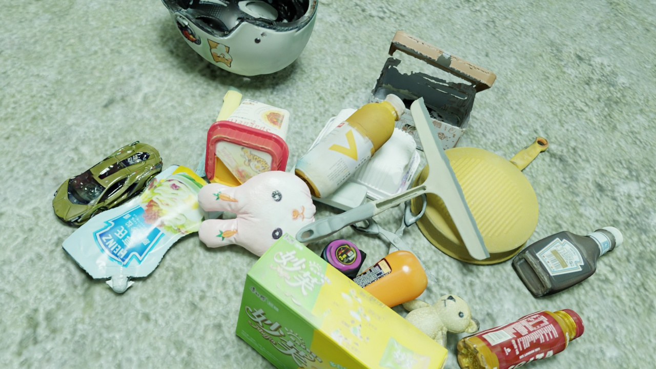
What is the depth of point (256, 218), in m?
0.611
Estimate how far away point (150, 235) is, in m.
0.610
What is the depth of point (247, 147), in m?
0.644
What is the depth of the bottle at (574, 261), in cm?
72.5
